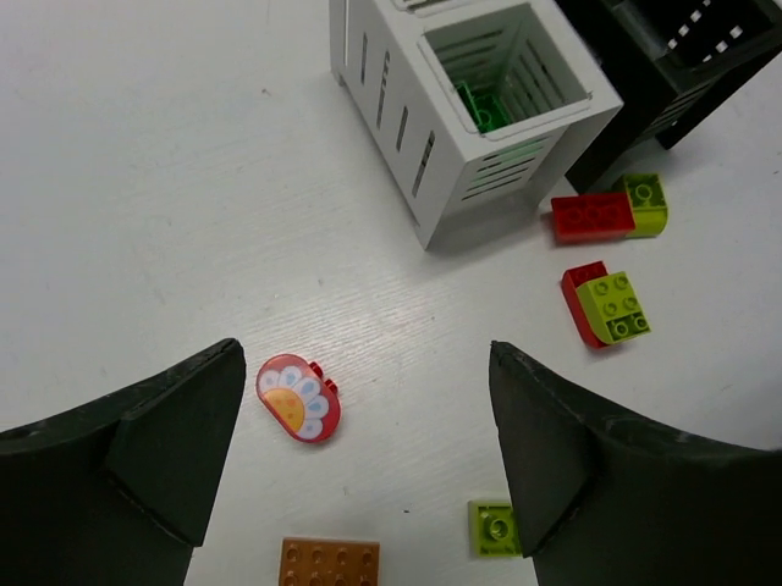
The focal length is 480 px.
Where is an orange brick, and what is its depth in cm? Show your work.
Location: (328, 563)
Edge pixels: (280, 561), (379, 561)
Size in the image = 379 - 280 = 99 px
Actual size: about 6.4 cm
Distance = focal length * actual size / size in the image = 480 * 6.4 / 99 = 31.0 cm
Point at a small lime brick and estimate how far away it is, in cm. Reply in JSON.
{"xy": [493, 528], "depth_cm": 31.0}
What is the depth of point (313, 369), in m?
0.322
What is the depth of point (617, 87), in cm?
31.9
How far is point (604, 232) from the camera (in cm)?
37.6
